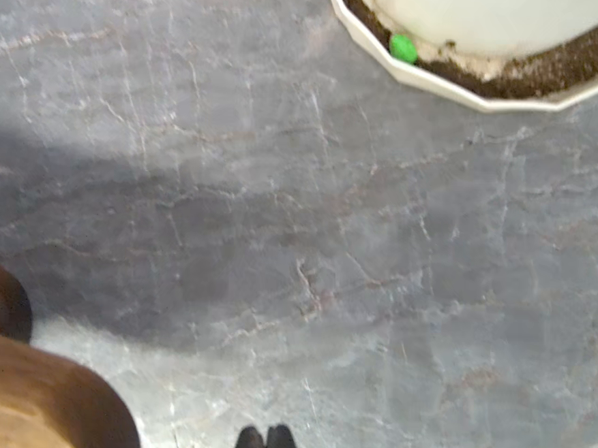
What's the camera's distance to the spot at 230,46 (inches)? Roughly is fine. Approx. 8 inches
Need depth of the spot at 506,350 from the camera. Measure in inches. Roughly is fine. Approx. 8 inches
Please estimate how far the spot at 50,89 lies from the spot at 229,4. Measure in inches. Roughly is fine. Approx. 3 inches
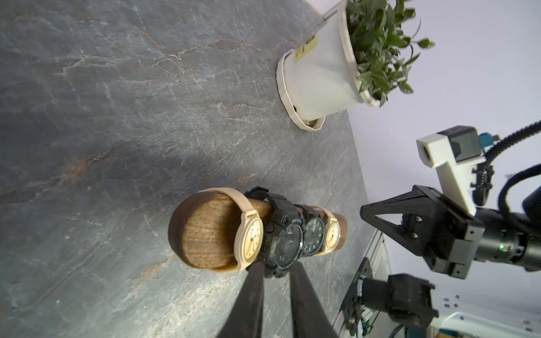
What's the camera's distance to the spot at 339,121 (inches)? Roughly is fine. Approx. 23 inches
Need depth of the spot at 461,325 from the camera. Measure in inches. Roughly is fine. Approx. 13 inches
Please estimate how far the spot at 339,121 lies from the spot at 135,228. Measure in inches. Roughly is fine. Approx. 22 inches
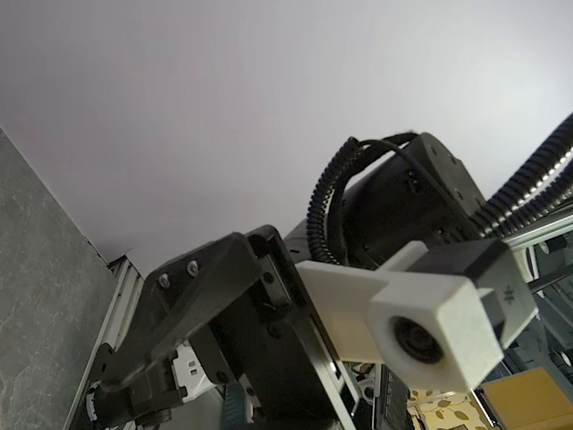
What's the camera's distance to the spot at 417,331 (inches)? Roughly is fine. Approx. 5 inches
Need depth of the spot at 429,75 from the camera. Measure in inches. Roughly is fine. Approx. 28 inches
Please estimate how far the spot at 130,148 lies from the spot at 219,249. Measure in inches. Roughly is fine. Approx. 23 inches
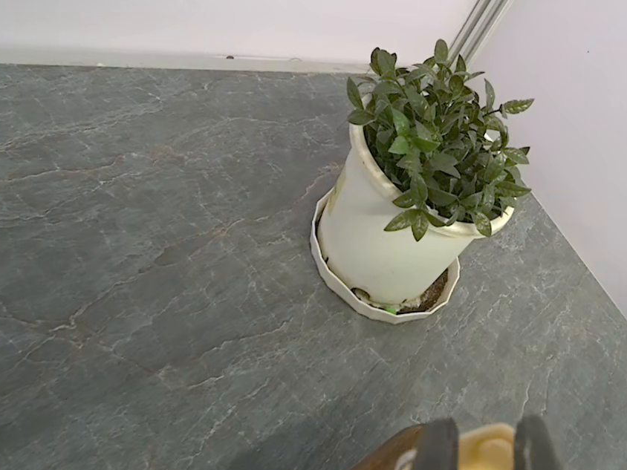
What's the camera's distance to the spot at 123,459 (inches)? Roughly is fine. Approx. 15 inches
Need depth of the spot at 140,235 from the camera. Measure in inches. Roughly is fine. Approx. 19 inches
Please estimate how far the spot at 140,235 lies from the spot at 423,93. Measure in inches. Roughly is fine. Approx. 10 inches
